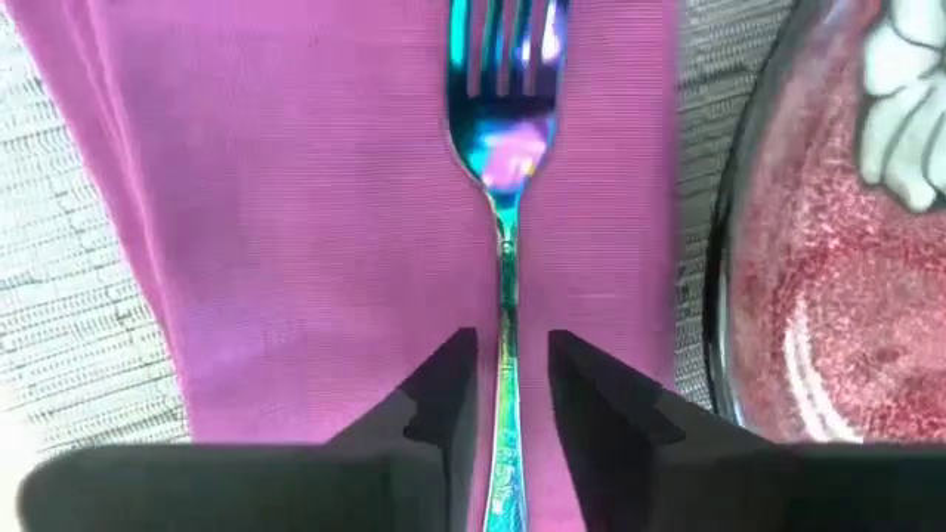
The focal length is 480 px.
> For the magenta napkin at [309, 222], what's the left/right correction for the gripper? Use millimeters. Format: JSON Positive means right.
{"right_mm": -47}
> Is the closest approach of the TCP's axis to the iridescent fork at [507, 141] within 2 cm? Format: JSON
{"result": false}
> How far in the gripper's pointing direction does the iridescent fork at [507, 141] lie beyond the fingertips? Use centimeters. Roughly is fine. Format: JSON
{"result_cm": 1}
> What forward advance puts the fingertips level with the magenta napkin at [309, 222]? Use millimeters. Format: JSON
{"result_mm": 7}
